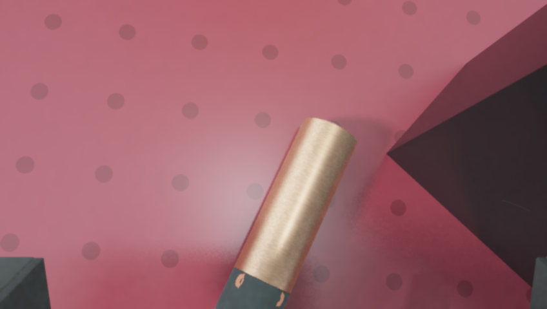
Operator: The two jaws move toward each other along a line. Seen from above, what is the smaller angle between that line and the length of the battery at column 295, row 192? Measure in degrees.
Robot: 65 degrees
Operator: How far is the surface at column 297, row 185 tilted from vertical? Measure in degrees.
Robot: 71 degrees
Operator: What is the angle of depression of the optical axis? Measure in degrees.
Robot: 78 degrees
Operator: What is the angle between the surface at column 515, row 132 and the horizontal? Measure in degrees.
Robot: 90 degrees
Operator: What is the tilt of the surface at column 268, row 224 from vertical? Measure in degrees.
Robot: 49 degrees
